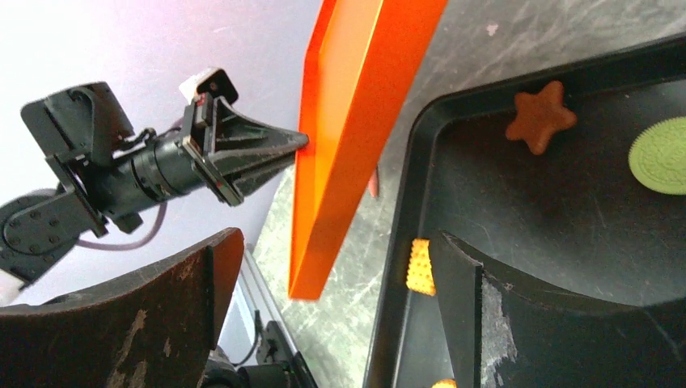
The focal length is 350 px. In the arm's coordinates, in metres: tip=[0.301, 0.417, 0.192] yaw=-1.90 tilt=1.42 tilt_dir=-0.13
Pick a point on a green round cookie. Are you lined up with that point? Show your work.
Green round cookie: pixel (658, 147)
Where the gripper would land if lowered straight down: (544, 284)
Gap right in the image ≈ 0.086 m
Gap up in the image ≈ 0.063 m
Image right, in the arm's axes = (cos(yaw), sin(yaw)) = (cos(-1.90), sin(-1.90)) = (-0.323, -0.946)
Image up, in the arm's axes = (-sin(yaw), cos(yaw)) = (0.946, -0.323)
Move = gap right × image right + gap up × image up = 0.086 × (-0.323, -0.946) + 0.063 × (0.946, -0.323) = (0.032, -0.102) m
Target = tip + move = (0.301, 0.417) + (0.032, -0.102) = (0.333, 0.315) m
Distance to move = √(0.032² + (-0.102)²) = 0.107 m
Lined up (within 0.02 m)? 0.107 ≥ 0.02, so no
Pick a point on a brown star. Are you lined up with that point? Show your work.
Brown star: pixel (544, 117)
Where the gripper would land if lowered straight down: (544, 284)
Gap right in the image ≈ 0.038 m
Gap up in the image ≈ 0.108 m
Image right, in the arm's axes = (cos(yaw), sin(yaw)) = (cos(-1.90), sin(-1.90)) = (-0.323, -0.946)
Image up, in the arm's axes = (-sin(yaw), cos(yaw)) = (0.946, -0.323)
Move = gap right × image right + gap up × image up = 0.038 × (-0.323, -0.946) + 0.108 × (0.946, -0.323) = (0.090, -0.071) m
Target = tip + move = (0.301, 0.417) + (0.090, -0.071) = (0.391, 0.346) m
Distance to move = √(0.090² + (-0.071)²) = 0.115 m
Lined up (within 0.02 m)? 0.115 ≥ 0.02, so no
